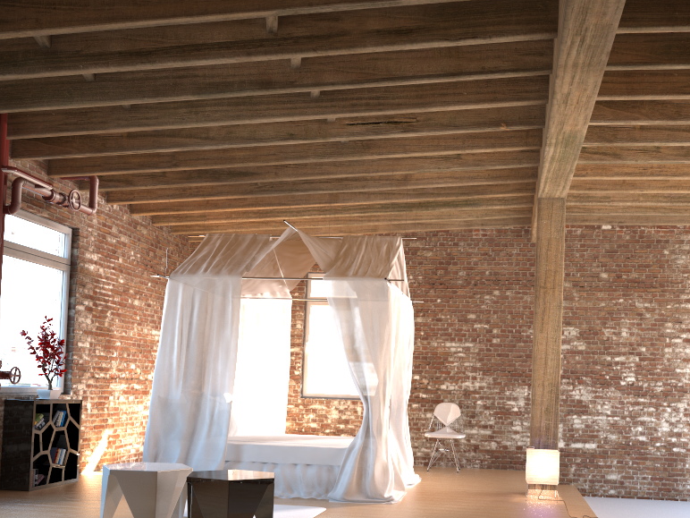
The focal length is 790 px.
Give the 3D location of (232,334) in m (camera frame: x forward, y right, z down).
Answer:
(7.75, -1.08, 0.73)

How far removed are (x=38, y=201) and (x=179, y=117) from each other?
87.3 inches

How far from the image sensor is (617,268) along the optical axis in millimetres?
10534

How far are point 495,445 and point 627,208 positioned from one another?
3579mm

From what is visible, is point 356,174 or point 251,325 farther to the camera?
point 251,325

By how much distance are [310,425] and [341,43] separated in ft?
22.2

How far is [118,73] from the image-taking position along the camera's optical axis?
641cm

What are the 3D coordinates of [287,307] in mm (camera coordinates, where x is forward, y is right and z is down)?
(9598, -691, 587)

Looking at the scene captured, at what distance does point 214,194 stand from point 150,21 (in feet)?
14.0

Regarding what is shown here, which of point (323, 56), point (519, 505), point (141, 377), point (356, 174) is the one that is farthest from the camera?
point (141, 377)

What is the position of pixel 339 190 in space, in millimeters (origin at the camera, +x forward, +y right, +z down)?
(8984, -62, -754)

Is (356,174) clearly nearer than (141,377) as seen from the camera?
Yes

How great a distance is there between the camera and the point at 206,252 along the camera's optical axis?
27.7 feet

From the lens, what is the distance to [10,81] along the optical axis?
6583mm

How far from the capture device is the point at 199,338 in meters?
7.79

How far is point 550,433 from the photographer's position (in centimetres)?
785

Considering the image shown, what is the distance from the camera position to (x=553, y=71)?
5.57 metres

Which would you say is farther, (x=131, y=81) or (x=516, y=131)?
(x=516, y=131)

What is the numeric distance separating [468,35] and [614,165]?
378 centimetres

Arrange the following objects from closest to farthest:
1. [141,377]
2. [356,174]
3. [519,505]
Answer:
[519,505] → [356,174] → [141,377]

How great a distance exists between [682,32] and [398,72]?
2010mm

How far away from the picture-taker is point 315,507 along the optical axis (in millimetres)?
6697

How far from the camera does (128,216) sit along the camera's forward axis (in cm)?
1004
